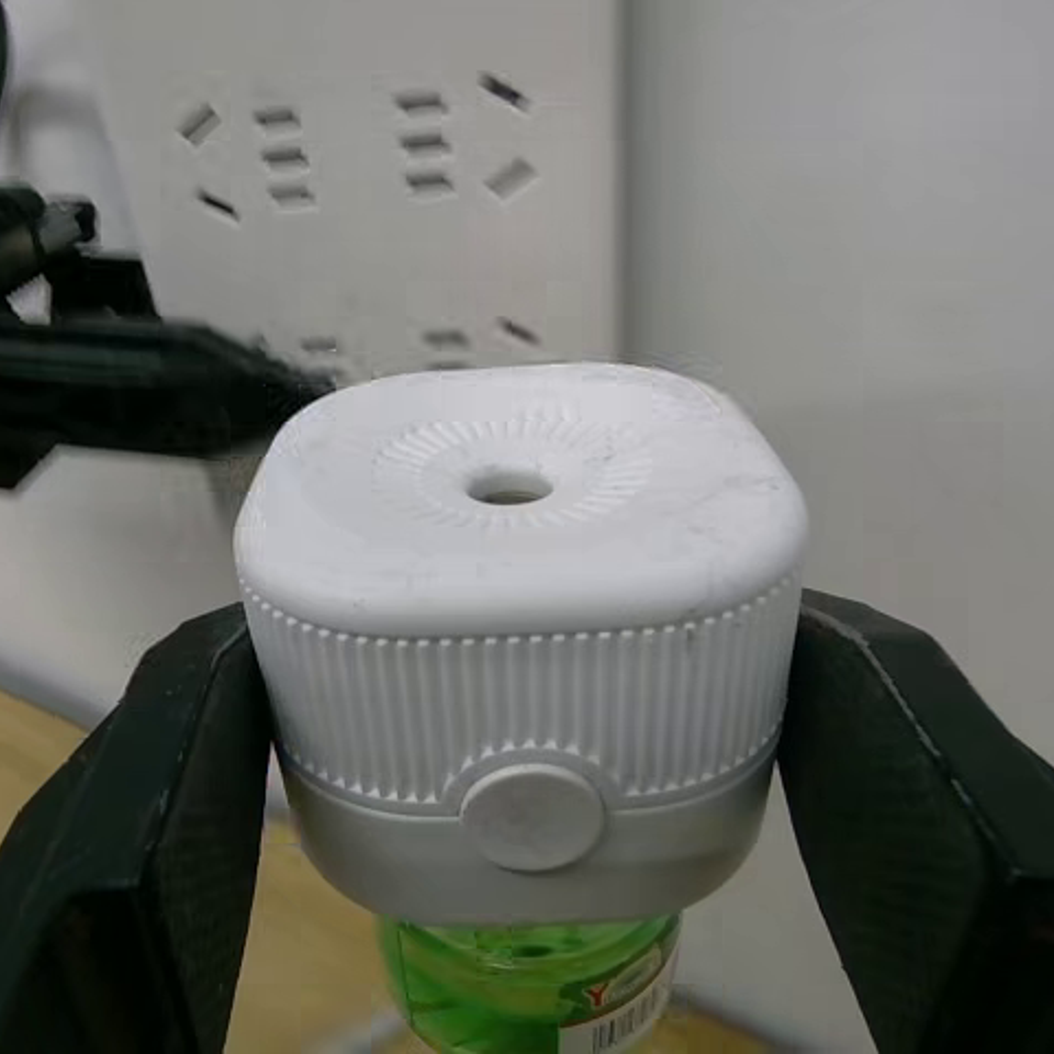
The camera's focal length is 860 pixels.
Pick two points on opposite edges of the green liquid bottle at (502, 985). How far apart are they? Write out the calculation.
Physical span ~ 3.5 cm
Edges: (392, 986), (669, 984)
Apparent span = sqrt((669 - 392)**2 + (986 - 984)**2) = 277 px
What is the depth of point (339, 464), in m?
0.094
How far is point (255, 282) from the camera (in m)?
0.188
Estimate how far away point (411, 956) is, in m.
0.100
